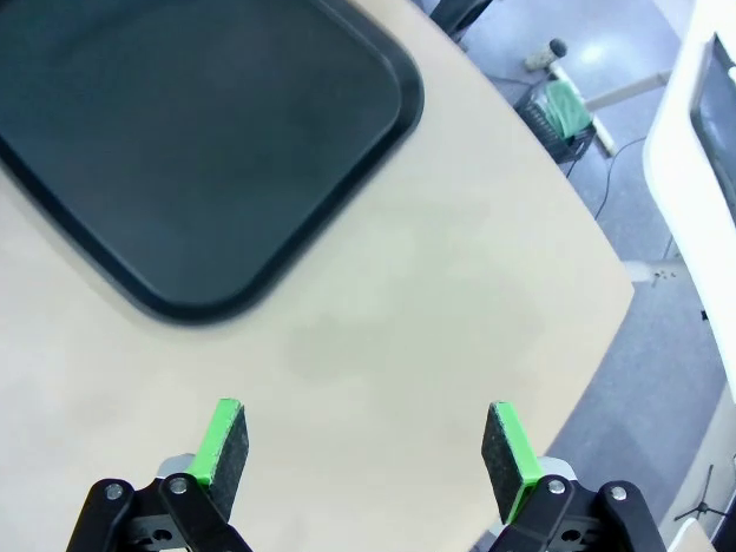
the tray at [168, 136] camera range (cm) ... 24.7
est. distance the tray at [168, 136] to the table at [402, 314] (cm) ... 20.6
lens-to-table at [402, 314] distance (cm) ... 30.6
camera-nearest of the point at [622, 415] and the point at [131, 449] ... point at [131, 449]
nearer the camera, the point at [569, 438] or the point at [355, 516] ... point at [355, 516]
